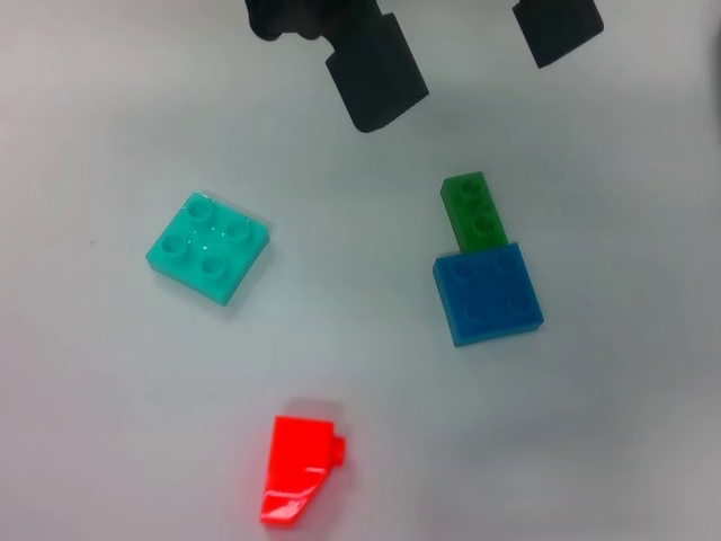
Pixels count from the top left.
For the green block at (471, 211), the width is 0.02 m.
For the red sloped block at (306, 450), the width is 0.02 m.
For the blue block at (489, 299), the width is 0.03 m.
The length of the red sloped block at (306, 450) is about 0.03 m.
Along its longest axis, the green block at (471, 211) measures 0.03 m.
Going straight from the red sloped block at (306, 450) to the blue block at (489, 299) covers 0.08 m.
